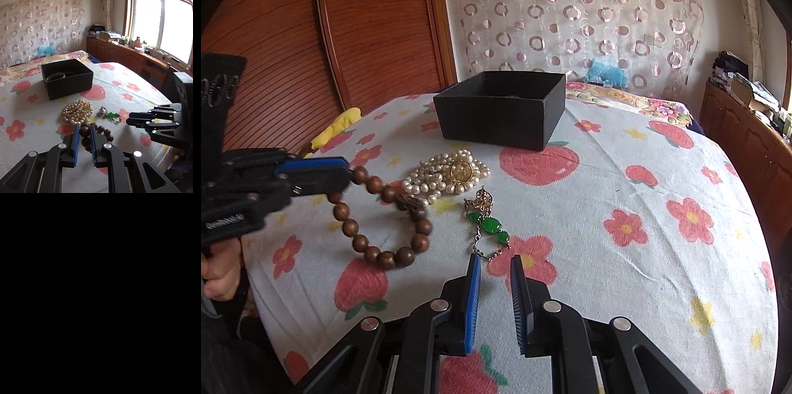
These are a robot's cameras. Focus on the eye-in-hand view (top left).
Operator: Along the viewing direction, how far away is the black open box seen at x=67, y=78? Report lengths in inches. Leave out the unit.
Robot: 8.8
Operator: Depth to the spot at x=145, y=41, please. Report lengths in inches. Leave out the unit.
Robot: 52.1
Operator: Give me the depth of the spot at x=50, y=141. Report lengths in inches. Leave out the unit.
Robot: 6.0
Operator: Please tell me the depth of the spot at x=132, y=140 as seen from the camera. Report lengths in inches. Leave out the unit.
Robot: 7.1
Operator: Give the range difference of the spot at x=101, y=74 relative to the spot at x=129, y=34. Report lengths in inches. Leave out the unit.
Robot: -52.3
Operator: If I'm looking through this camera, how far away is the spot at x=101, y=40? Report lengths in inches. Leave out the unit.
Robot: 68.2
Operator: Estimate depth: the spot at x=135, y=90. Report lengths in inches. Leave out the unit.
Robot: 12.9
